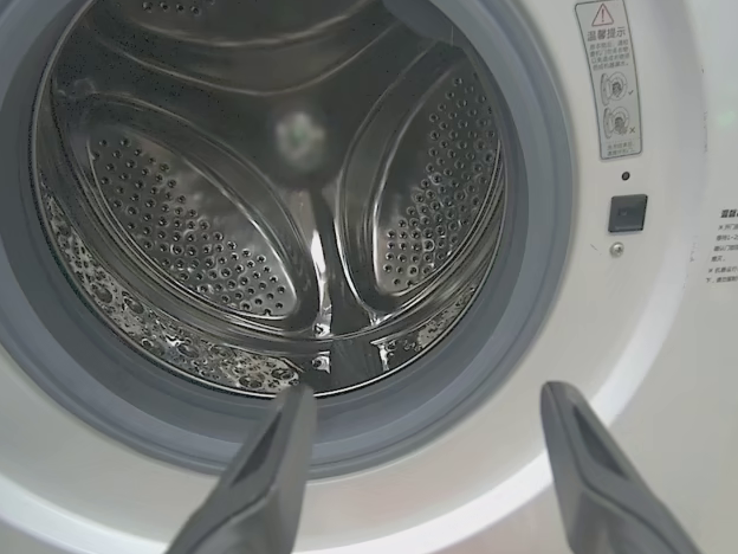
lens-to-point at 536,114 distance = 29.9cm.
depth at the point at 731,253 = 32.4cm.
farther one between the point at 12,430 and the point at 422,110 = The point at 422,110.
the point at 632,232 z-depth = 33.2cm.
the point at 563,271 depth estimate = 34.3cm.
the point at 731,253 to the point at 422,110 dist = 38.4cm.
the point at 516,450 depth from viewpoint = 37.8cm.
